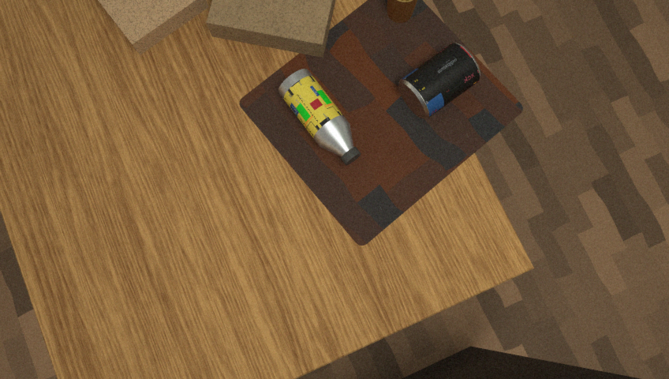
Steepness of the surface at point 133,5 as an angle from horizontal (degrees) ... 0
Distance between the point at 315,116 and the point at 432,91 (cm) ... 18.1
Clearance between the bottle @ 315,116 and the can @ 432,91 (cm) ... 9.9
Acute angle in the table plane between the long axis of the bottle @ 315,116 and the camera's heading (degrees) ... 36
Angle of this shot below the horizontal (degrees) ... 78
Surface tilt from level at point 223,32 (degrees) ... 90
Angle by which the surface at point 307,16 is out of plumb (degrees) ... 90
